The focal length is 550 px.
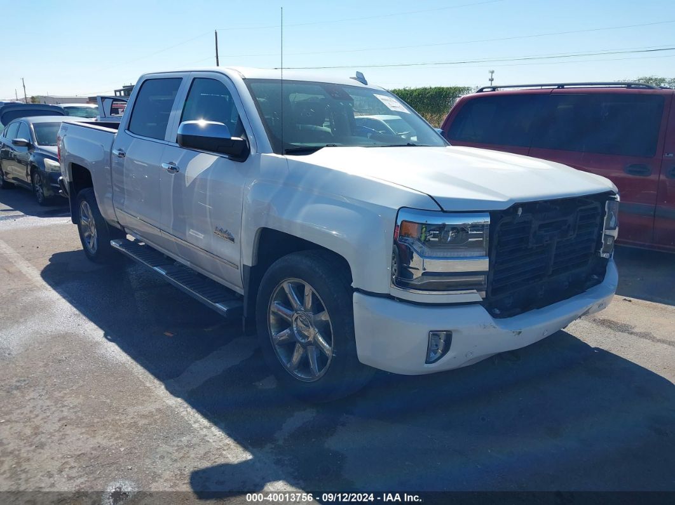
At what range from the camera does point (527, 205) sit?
2.96m

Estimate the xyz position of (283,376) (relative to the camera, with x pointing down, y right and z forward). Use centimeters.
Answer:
(77, -34, 347)

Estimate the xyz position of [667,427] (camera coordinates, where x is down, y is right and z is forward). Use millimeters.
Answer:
(1005, 1894, 3188)

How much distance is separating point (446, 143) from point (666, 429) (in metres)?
2.60

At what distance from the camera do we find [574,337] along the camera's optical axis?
14.4 feet

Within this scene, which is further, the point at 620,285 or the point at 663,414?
the point at 620,285

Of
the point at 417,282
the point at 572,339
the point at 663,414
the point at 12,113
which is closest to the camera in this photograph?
the point at 417,282

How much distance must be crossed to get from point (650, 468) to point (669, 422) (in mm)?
558

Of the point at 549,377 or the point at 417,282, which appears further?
the point at 549,377

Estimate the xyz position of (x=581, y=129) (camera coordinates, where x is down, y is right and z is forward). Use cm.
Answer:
(-142, 282, 641)

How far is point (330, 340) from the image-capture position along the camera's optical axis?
10.4ft

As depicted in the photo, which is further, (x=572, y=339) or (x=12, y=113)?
(x=12, y=113)

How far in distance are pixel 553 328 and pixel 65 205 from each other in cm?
982

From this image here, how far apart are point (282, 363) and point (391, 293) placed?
106 centimetres

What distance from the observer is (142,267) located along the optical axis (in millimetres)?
6320

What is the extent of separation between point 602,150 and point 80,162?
5729 millimetres

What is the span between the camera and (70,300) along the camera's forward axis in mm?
5277

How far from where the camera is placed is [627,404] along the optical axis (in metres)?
3.43

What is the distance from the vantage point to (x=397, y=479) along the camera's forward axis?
8.92 feet

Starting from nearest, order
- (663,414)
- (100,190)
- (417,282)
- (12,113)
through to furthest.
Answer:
(417,282) → (663,414) → (100,190) → (12,113)

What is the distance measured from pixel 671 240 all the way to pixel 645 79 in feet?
85.3

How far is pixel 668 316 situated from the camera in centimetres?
487

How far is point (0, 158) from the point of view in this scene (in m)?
11.9
